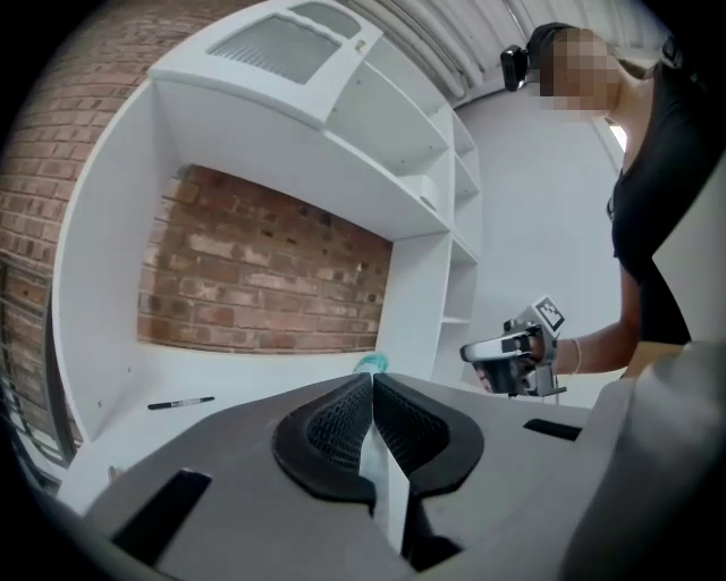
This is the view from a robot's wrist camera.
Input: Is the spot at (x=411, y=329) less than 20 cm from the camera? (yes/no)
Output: no
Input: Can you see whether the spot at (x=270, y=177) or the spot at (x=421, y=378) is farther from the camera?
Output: the spot at (x=421, y=378)
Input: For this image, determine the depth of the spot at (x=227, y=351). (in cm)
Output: 38.5 cm
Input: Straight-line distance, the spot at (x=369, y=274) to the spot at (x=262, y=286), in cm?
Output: 39.5 cm
